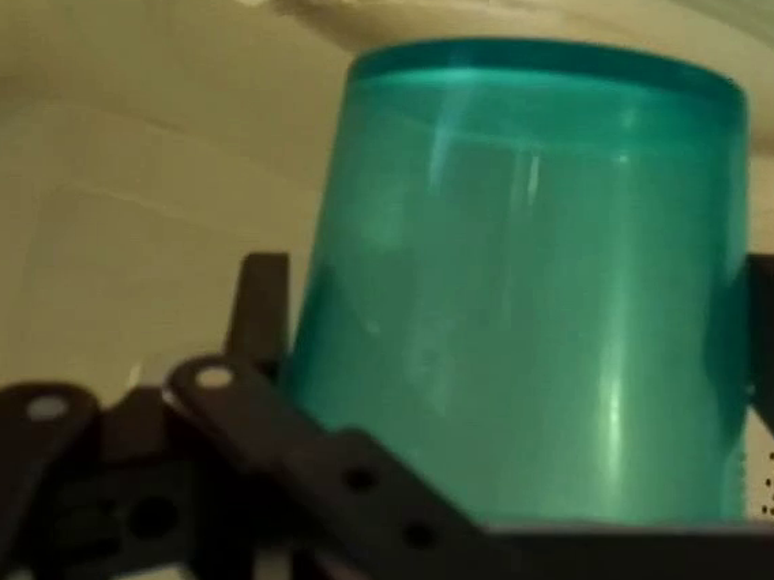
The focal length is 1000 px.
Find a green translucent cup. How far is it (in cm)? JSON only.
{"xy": [533, 286], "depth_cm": 14.2}
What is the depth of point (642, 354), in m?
0.142
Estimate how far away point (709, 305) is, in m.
0.148
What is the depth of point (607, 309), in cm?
14.2
